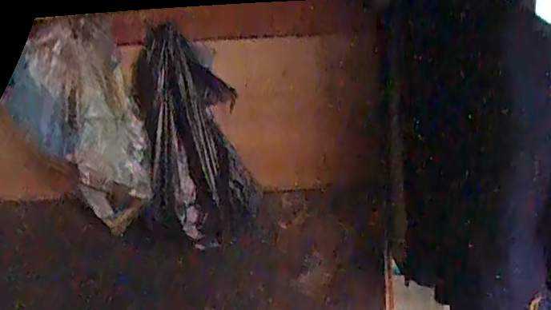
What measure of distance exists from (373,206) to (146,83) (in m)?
0.306

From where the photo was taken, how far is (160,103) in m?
0.626

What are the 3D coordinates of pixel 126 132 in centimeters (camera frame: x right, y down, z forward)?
(-16.6, -2.6, 60.6)

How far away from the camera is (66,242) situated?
26.82 inches

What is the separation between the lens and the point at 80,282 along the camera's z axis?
0.697 metres

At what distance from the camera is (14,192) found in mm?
676

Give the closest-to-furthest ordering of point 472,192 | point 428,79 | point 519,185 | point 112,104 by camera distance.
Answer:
point 428,79 < point 519,185 < point 472,192 < point 112,104

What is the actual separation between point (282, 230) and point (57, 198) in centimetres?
27.8

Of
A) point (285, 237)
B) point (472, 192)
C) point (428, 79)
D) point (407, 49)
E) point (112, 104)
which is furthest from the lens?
point (285, 237)

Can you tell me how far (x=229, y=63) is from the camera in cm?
63.5

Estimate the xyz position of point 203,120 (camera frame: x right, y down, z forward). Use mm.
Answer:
(-84, -41, 631)

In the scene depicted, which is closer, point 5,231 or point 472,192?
point 472,192

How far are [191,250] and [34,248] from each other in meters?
0.213

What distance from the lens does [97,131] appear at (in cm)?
58.8

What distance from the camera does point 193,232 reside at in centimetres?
64.1

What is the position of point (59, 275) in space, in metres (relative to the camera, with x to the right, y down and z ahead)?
(-0.279, 0.156, 0.699)

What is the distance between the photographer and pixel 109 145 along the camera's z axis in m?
0.592

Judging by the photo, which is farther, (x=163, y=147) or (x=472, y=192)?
(x=163, y=147)

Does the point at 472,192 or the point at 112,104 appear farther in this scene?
the point at 112,104

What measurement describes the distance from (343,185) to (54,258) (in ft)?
1.249

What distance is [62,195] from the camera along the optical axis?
2.161ft

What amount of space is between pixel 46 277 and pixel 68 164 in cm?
17.2

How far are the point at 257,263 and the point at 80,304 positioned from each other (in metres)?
0.245
